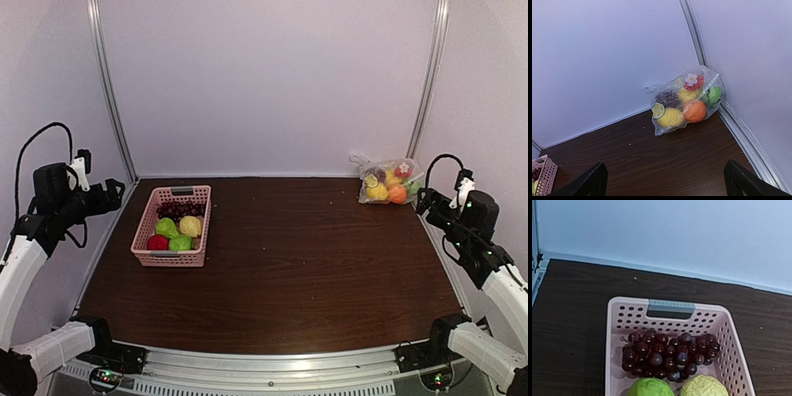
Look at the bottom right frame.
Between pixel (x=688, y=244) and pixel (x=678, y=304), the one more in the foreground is pixel (x=678, y=304).
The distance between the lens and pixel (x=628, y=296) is 52.5 centimeters.
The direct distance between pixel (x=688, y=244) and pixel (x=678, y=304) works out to 21.2 centimeters.
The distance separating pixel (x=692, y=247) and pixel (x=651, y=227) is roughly 11.2 centimeters.
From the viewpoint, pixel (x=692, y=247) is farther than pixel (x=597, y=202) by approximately 9.7 centimeters.
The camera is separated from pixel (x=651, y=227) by 54.8 centimeters.
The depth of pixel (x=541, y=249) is 56.0 centimeters.
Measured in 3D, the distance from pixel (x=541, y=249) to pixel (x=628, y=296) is 24.7 centimeters.
